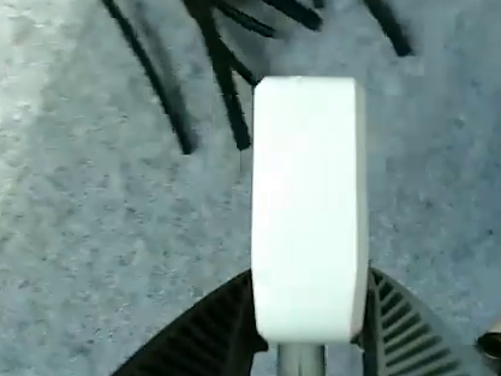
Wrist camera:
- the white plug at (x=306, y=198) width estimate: 23 mm
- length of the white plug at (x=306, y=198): 53 mm
